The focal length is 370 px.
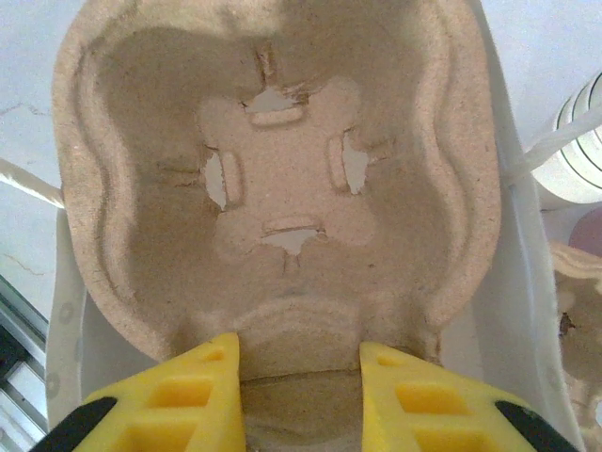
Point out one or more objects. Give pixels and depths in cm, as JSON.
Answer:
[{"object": "brown pulp cup carrier", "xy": [282, 207], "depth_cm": 12.6}]

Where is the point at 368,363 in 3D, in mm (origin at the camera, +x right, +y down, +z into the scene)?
(14, 29, 77)

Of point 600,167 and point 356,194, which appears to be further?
point 600,167

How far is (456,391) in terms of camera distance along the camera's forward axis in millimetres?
67

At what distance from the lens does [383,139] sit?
110 millimetres

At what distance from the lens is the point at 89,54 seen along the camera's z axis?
3.42 inches

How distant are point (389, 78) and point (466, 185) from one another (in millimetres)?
37

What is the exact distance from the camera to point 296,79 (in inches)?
4.55

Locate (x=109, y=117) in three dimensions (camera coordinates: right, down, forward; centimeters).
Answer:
(-4.7, -2.7, 9.1)

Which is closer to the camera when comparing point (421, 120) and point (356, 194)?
point (421, 120)

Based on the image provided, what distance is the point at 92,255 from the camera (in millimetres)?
88

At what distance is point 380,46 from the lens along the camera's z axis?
0.098 metres

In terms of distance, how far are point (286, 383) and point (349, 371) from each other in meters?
0.015

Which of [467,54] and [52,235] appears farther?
[52,235]

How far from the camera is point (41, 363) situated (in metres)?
0.338

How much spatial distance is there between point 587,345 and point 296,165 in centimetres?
29.6

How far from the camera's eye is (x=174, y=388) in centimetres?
7.1

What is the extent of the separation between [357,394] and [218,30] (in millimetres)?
97
